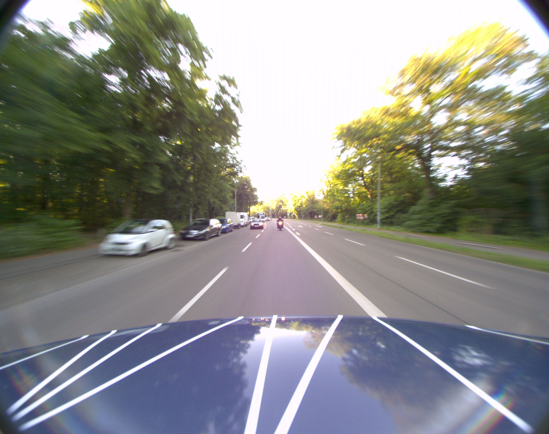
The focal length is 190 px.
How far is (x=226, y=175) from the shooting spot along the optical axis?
29.8m

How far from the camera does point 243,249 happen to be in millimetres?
10209

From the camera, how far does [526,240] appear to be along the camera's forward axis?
33.2 ft

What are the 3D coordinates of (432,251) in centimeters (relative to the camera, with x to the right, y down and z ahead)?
(767, 157, 943)

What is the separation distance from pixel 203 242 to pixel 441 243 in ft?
50.3

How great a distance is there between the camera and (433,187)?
15.8 metres

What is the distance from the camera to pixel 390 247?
34.0 feet

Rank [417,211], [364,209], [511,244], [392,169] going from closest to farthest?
1. [511,244]
2. [417,211]
3. [392,169]
4. [364,209]

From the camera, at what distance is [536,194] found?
8.78m

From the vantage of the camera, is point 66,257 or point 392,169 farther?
point 392,169

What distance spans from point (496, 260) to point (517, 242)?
5714mm

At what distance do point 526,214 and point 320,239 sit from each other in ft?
38.7

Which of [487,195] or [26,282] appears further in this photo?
[487,195]

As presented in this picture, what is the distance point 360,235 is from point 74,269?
57.0 feet

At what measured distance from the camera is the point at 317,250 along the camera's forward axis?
961 centimetres

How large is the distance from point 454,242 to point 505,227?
307 centimetres

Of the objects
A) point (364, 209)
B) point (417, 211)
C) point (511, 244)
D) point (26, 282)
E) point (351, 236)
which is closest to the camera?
point (26, 282)

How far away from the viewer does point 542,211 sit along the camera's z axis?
914 centimetres

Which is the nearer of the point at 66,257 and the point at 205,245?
the point at 66,257

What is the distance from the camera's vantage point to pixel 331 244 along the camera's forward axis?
11447 mm

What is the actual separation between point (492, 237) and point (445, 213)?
2.96 meters

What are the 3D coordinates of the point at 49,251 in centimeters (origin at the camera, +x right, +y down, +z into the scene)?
(-984, 139, 840)

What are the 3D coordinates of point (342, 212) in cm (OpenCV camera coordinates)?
(1398, -138, 4019)
